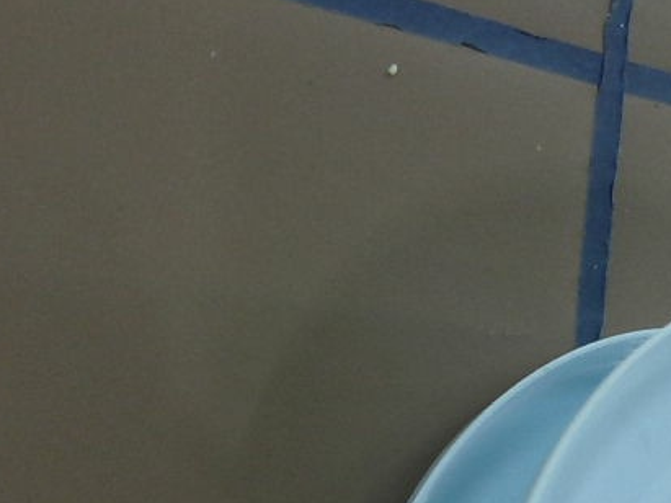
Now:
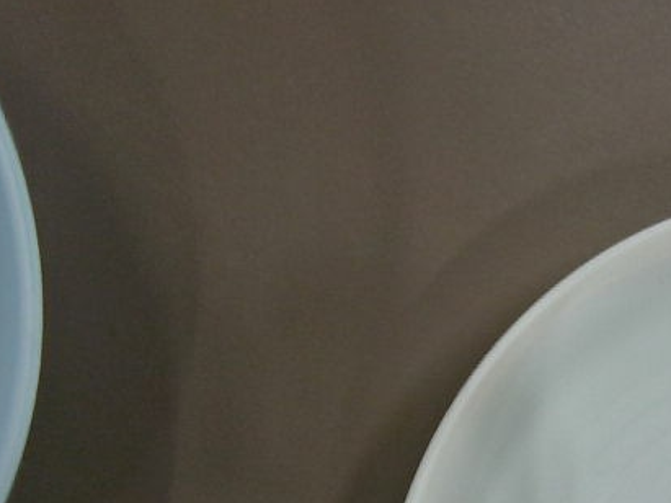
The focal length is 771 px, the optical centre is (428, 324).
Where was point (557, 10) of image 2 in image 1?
out of view
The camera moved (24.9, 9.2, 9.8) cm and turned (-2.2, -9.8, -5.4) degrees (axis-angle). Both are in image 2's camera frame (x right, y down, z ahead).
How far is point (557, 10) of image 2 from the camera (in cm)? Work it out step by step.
In image 1: out of view, so can't triangulate
Estimated depth ≈ 16.3 cm
